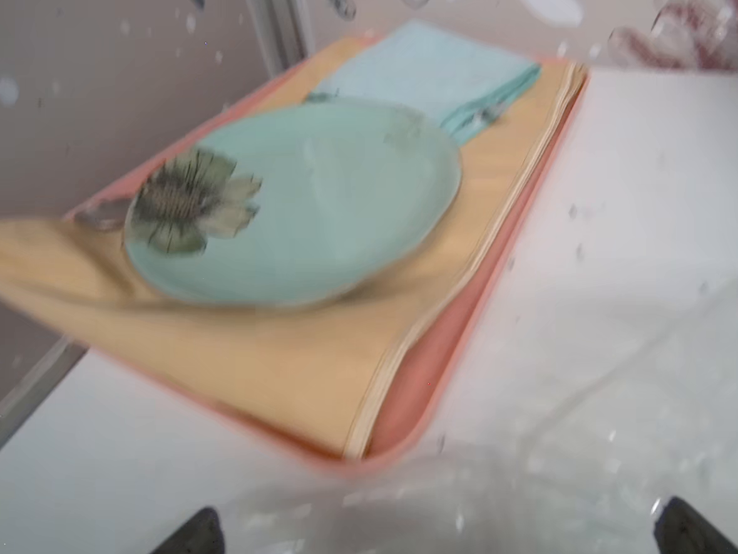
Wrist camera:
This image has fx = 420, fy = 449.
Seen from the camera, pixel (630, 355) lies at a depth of 0.17 m.
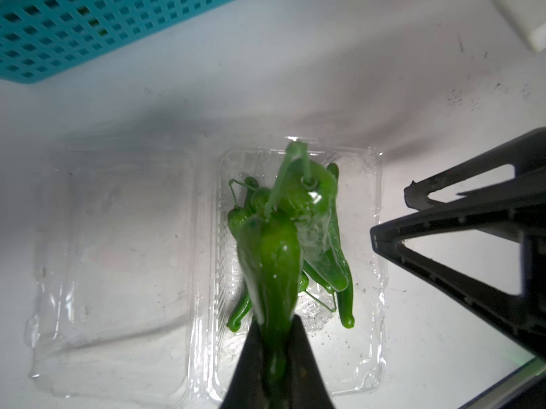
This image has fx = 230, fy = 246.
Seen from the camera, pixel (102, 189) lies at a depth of 0.19 m.
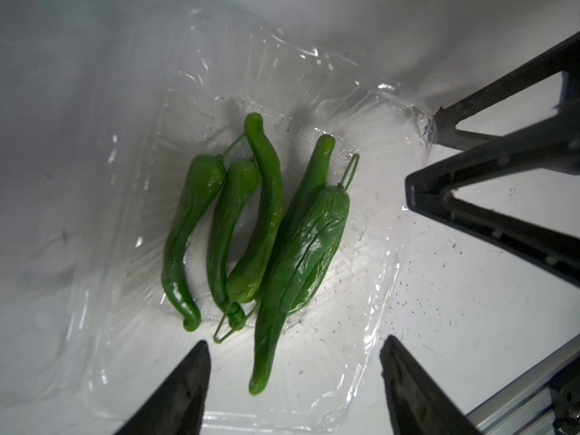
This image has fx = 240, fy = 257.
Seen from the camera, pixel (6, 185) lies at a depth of 0.13 m.
